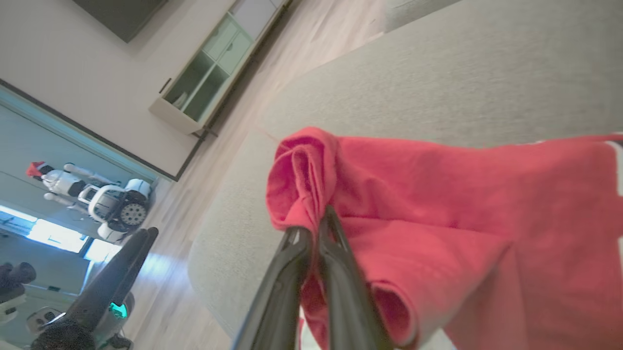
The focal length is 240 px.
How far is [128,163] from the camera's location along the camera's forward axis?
2.424 m

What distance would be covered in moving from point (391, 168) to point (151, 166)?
236.0cm

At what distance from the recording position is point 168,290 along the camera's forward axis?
1284mm

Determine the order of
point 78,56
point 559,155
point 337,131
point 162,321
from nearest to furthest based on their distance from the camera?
1. point 559,155
2. point 337,131
3. point 162,321
4. point 78,56

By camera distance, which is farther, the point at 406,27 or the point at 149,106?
the point at 149,106

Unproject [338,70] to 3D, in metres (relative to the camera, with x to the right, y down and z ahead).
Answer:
(0.044, -0.204, 0.392)

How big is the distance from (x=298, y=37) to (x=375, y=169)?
2314mm

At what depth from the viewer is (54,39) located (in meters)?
1.511

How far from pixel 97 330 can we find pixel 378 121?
30.6 cm

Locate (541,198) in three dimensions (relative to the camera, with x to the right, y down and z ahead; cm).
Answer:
(10.5, 0.2, 10.6)

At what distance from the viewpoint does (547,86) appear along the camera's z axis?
0.155m

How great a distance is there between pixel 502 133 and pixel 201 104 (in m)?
2.316

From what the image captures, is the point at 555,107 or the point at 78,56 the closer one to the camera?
the point at 555,107

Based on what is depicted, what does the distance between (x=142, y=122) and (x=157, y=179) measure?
90.0 cm

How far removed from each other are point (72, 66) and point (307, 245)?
2.445 m

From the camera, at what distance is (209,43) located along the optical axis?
1.957 metres

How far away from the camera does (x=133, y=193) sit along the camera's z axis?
230.0cm

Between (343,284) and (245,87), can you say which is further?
(245,87)

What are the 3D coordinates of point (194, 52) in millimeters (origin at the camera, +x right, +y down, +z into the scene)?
(-975, -1178, 1959)

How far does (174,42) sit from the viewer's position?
1.951 metres

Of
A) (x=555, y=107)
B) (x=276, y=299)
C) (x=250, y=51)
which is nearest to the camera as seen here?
(x=276, y=299)

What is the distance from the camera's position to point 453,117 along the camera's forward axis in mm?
194

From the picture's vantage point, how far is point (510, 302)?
0.354ft
